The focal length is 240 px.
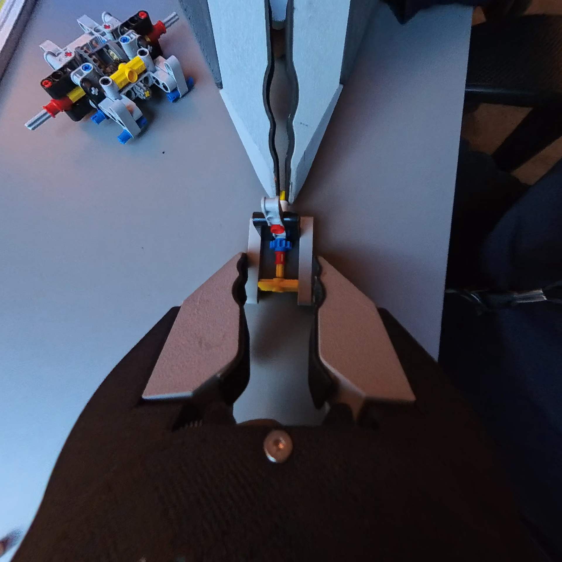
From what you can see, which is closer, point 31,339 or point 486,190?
point 31,339

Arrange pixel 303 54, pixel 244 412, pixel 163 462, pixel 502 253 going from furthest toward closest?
pixel 502 253 > pixel 244 412 > pixel 303 54 > pixel 163 462

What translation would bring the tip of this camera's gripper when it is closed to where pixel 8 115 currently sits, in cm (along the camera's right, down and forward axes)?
(-19.8, -10.6, 1.9)

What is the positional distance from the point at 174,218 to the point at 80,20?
6.32 inches

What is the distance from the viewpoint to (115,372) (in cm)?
6.9

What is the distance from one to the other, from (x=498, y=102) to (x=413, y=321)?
0.820ft

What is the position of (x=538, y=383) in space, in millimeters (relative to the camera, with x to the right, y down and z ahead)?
(169, 67, 155)

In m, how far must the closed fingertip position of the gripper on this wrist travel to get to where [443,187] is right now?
0.13

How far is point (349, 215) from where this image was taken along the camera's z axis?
0.531 ft

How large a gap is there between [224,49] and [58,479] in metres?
0.16

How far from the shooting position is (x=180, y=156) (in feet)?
0.55

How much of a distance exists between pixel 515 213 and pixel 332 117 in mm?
172

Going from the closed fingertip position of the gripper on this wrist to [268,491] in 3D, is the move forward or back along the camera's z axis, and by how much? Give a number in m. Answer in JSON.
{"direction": "back", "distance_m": 0.109}

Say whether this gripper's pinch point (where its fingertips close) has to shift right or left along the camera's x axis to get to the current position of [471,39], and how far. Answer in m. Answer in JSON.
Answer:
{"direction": "right", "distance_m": 0.181}

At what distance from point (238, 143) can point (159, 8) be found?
14.4 cm

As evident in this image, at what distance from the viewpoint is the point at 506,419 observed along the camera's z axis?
17.6 centimetres

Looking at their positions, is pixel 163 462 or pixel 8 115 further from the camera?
pixel 8 115

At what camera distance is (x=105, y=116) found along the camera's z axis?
165 millimetres

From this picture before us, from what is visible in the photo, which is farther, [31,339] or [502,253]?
[502,253]

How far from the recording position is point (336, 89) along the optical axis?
116mm

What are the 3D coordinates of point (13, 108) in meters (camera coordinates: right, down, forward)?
(-0.196, -0.126, 0.173)

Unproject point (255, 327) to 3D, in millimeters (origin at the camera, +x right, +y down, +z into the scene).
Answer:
(-16, 29, 146)

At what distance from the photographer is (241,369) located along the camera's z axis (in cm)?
7.3

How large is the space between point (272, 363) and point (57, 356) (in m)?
0.13

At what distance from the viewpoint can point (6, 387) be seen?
136mm

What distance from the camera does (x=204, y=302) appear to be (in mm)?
96

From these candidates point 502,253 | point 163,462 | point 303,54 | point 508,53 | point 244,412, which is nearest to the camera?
point 163,462
